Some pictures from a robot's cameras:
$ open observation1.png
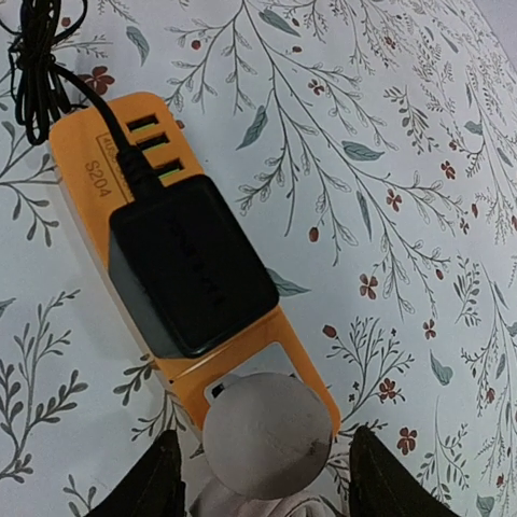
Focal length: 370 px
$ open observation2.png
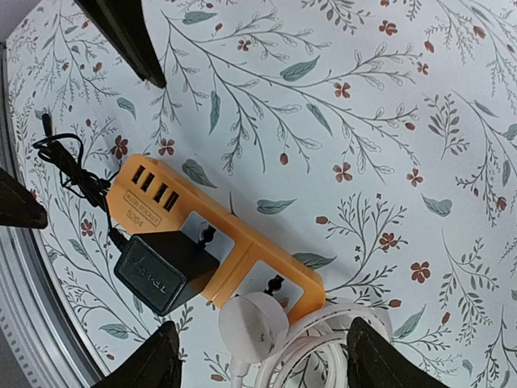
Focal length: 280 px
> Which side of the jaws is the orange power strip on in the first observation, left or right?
left
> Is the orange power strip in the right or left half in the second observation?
left
